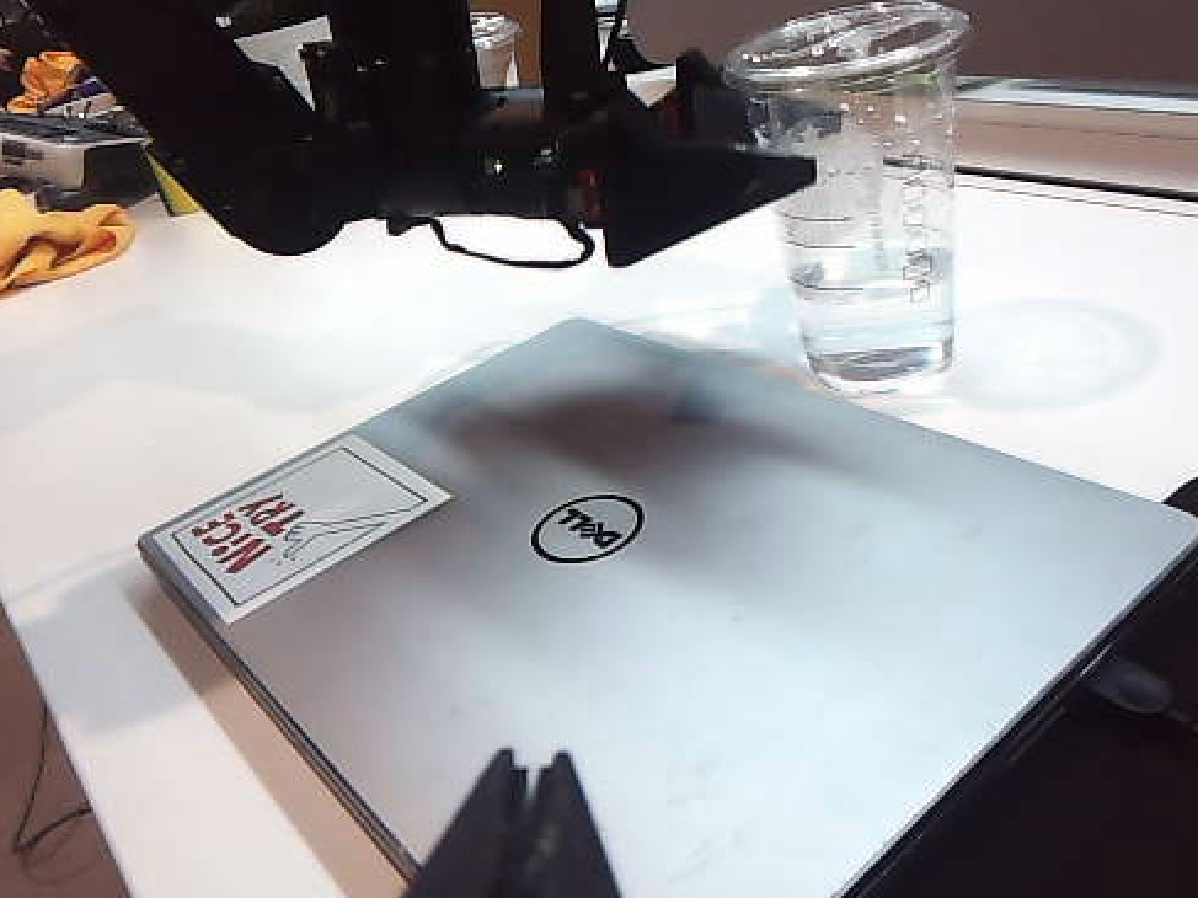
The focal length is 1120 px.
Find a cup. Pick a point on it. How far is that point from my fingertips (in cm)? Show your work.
Where the fingertips would meet: pixel (536, 798), depth ≈ 9.6 cm
Cup: pixel (849, 89), depth ≈ 40.2 cm
Ahead = object depth - fingertip depth = 40.2 - 9.6 = 30.6 cm
Right of the fingertips ≈ 8.4 cm
Down from the fingertips ≈ -13.5 cm
Distance = √(ahead² + right² + down²) = √(30.6² + 8.4² + (-13.5)²) = 34.5 cm
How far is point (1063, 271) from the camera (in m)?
0.546
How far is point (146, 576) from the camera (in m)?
0.466
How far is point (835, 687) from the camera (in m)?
0.299
